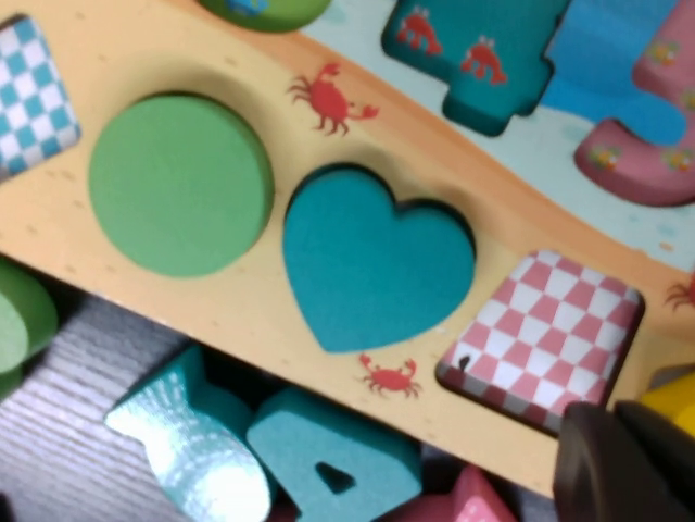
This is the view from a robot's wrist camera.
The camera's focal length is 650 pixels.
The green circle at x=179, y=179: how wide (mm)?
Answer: About 35 millimeters.
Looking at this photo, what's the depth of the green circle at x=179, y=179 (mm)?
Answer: About 121 millimeters.
